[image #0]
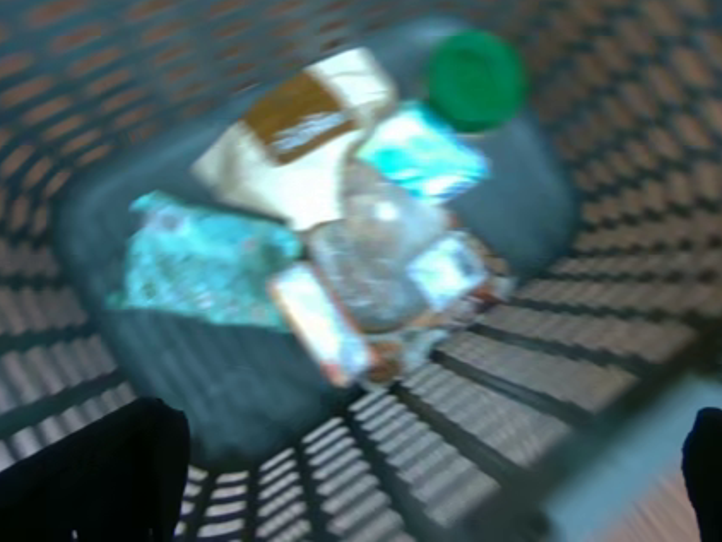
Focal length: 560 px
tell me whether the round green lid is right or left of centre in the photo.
right

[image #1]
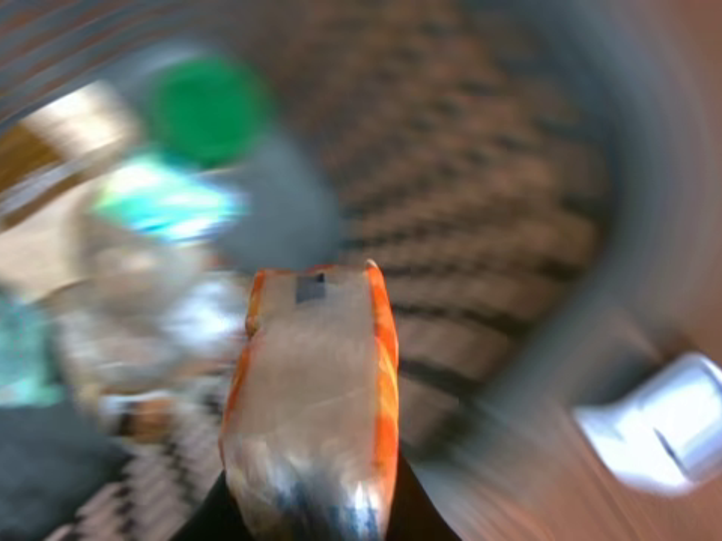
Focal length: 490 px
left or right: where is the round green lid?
left

